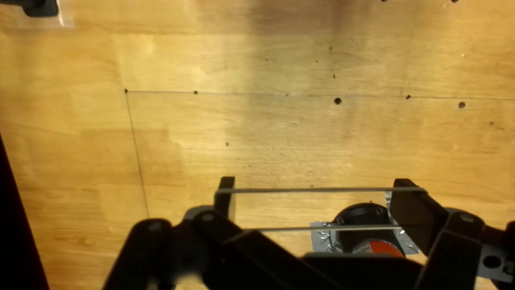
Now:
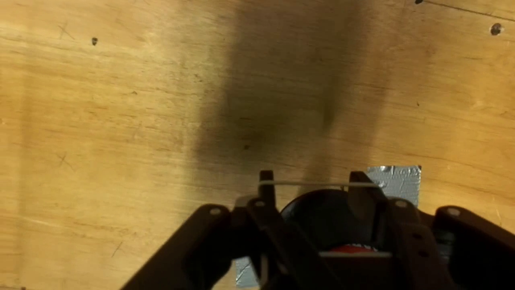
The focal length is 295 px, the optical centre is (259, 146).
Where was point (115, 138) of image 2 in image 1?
[242, 188]
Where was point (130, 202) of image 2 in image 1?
[253, 218]
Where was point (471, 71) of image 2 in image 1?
[446, 130]
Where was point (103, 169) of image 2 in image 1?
[238, 204]
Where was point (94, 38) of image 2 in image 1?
[226, 143]
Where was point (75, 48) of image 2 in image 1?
[218, 149]
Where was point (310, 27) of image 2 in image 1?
[342, 121]
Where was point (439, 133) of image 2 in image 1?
[429, 166]
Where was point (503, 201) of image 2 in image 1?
[478, 201]
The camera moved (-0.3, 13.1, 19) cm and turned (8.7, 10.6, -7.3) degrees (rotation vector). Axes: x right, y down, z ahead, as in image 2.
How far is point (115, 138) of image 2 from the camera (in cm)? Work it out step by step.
In image 1: (242, 188)
Lens distortion: small
Corrected for the turn = (242, 188) rotated by (-8.7, -10.6, 7.3) degrees = (176, 231)
Disparity in y = 231 − 138 = 93 px
Pixels from centre = 231 − 146 = 85 px
Depth = (focal length × move down − pixels from centre × move ahead) / disparity = (295 × 13.1 − 85 × 19) / 93 = (3864.5 − 1615) / 93 = 2249.5 / 93 = 24.2 cm
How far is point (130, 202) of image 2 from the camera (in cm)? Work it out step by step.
In image 1: (253, 218)
Lens distortion: small
Corrected for the turn = (253, 218) rotated by (-8.7, -10.6, 7.3) degrees = (183, 265)
Disparity in y = 265 − 202 = 63 px
Pixels from centre = 265 − 146 = 119 px
Depth = (focal length × move down − pixels from centre × move ahead) / disparity = (295 × 13.1 − 119 × 19) / 63 = (3864.5 − 2261) / 63 = 1603.5 / 63 = 25.5 cm
